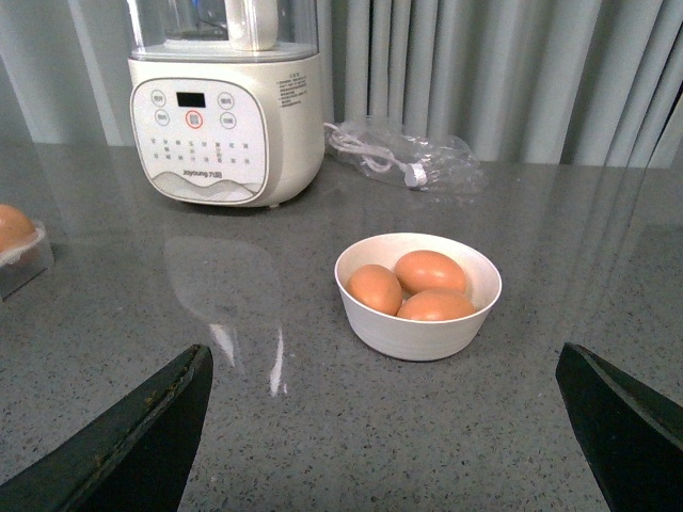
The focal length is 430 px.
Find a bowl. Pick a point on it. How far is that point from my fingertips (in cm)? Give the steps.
Where the fingertips would meet: at (375, 356), depth ≈ 10.0 cm
Bowl: at (411, 340), depth ≈ 27.4 cm
Ahead = object depth - fingertip depth = 27.4 - 10.0 = 17.4 cm
Right of the fingertips ≈ 3.6 cm
Down from the fingertips ≈ 2.9 cm
Straight-line distance = √(ahead² + right² + down²) = √(17.4² + 3.6² + 2.9²) = 18.0 cm
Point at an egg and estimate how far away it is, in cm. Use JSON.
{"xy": [374, 285], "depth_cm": 30.3}
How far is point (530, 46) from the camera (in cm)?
62.3
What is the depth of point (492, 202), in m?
0.548
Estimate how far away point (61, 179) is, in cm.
61.0
